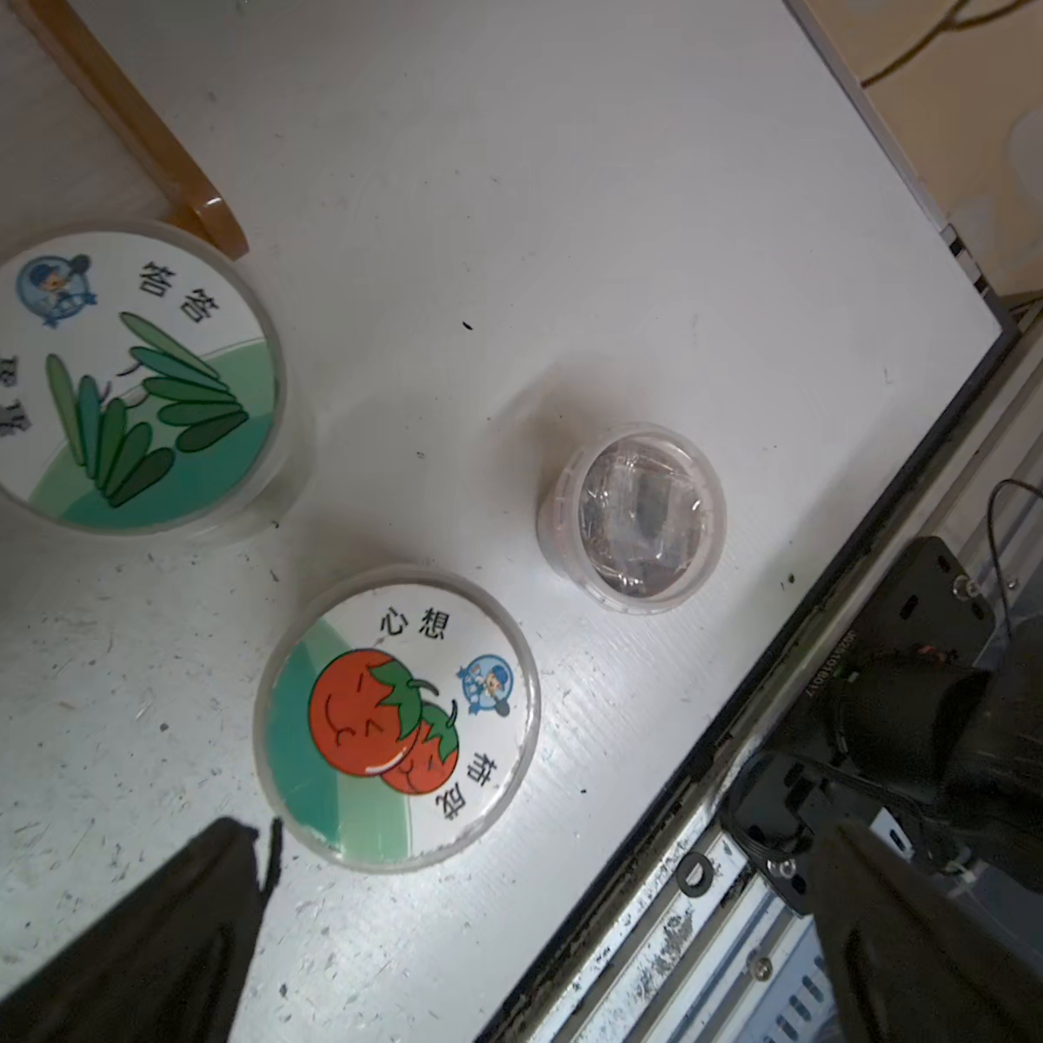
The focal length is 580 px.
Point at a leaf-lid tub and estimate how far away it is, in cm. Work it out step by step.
Position in the image: (109, 380)
Opposite edges: (94, 227), (129, 535)
Size in pixels = √((129 − 94)² + (535 − 227)²) = 310 px
Physical size ≈ 7.7 cm
Depth = focal length × physical size / size in pixels = 580 × 7.7 / 310 = 14.4 cm
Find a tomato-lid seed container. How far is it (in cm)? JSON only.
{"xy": [399, 719], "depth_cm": 16.8}
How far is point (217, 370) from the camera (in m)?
0.160
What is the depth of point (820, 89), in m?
0.337
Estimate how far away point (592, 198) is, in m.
0.291
